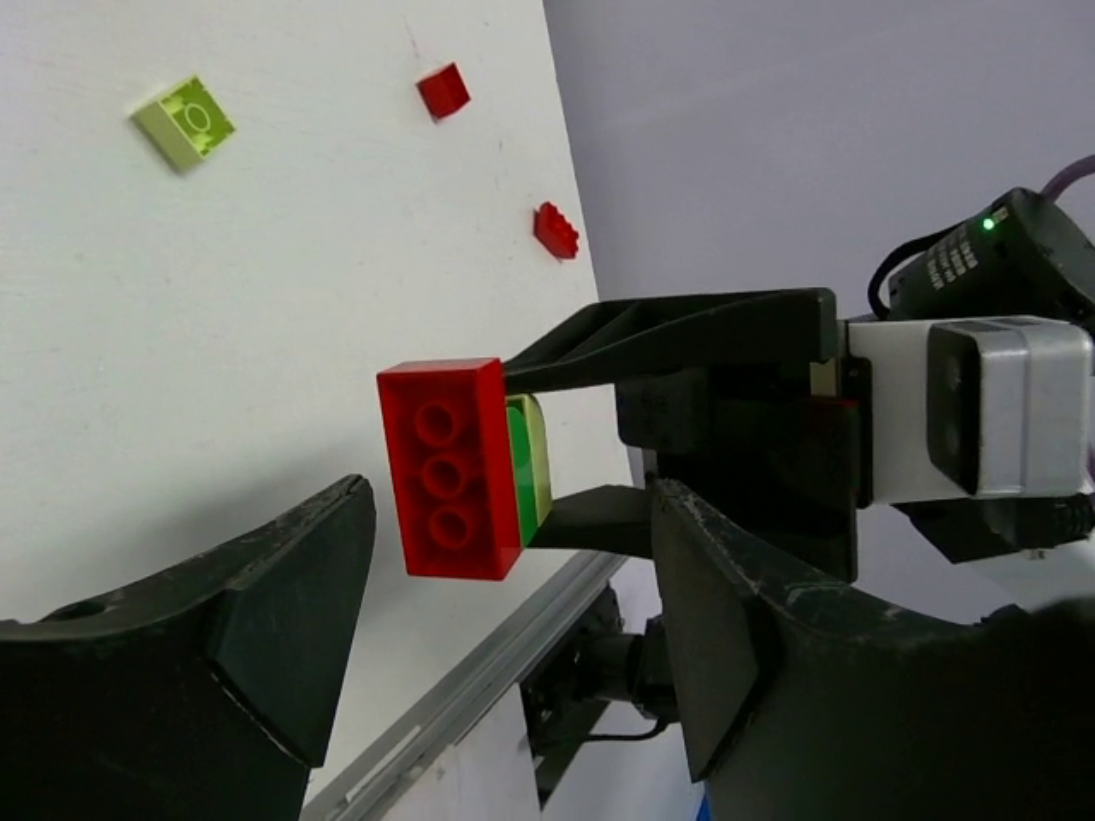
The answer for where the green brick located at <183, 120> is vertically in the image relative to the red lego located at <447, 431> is up.
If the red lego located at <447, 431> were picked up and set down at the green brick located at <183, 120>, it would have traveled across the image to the left.
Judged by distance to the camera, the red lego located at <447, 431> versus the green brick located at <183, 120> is closer.
